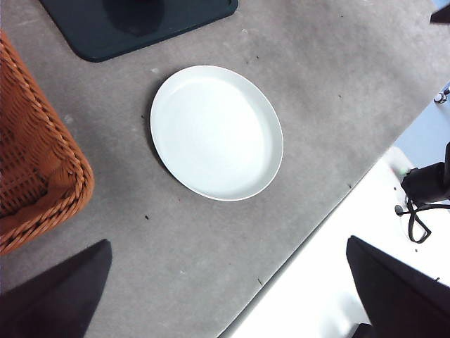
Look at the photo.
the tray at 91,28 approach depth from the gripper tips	0.315 meters
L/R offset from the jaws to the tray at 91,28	0.167 meters to the left
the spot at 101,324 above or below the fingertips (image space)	below
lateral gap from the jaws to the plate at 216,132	0.020 meters to the left
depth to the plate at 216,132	0.423 meters
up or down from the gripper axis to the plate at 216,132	down
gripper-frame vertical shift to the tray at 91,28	0.094 meters up
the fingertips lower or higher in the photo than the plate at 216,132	lower
